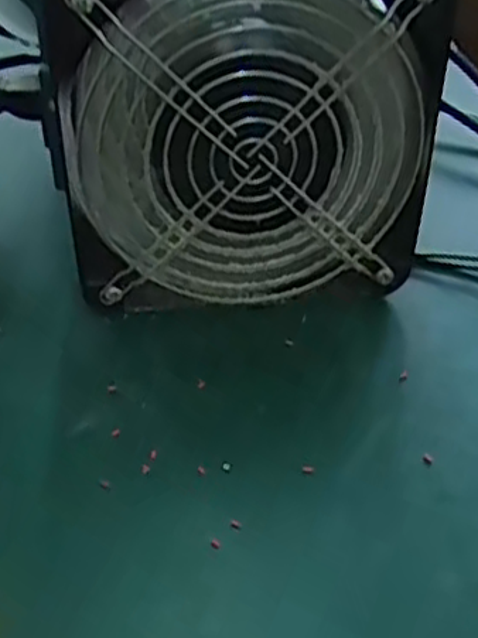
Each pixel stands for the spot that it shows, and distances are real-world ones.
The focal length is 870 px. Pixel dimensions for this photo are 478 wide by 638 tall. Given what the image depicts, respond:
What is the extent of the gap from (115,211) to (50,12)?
3.06 inches

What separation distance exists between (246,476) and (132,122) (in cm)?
13.7

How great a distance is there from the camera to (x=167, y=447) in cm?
32.9

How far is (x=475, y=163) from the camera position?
500mm

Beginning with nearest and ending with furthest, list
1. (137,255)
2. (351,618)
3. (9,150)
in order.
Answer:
(351,618), (137,255), (9,150)

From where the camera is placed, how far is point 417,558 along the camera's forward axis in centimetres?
29.6

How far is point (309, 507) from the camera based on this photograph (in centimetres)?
31.0

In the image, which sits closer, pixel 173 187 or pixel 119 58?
pixel 119 58

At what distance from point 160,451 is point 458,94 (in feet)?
0.917

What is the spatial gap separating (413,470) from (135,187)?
0.154 metres

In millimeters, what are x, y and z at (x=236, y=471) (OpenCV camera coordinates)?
(-1, 57, 321)

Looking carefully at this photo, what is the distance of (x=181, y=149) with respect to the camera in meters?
0.342

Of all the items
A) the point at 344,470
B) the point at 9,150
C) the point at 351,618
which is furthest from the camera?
the point at 9,150

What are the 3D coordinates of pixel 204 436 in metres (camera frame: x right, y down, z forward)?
(-0.013, 0.045, 0.333)

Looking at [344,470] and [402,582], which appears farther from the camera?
[344,470]

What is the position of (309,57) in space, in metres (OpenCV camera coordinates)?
(0.025, -0.092, 0.322)

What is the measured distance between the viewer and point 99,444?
0.329 m

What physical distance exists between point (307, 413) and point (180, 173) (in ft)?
0.349

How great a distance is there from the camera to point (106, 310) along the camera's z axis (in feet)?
1.264

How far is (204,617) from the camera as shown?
0.283 metres

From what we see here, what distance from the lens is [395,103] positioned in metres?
0.345

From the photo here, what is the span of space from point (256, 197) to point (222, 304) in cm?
5.5

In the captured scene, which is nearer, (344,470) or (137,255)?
(344,470)
